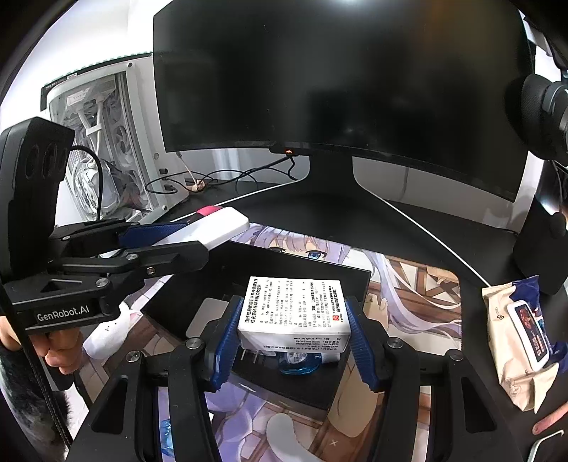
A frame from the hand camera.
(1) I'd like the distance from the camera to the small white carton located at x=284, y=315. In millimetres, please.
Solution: Looks like 103 mm.
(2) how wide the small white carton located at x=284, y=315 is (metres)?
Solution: Best guess: 0.053 m.
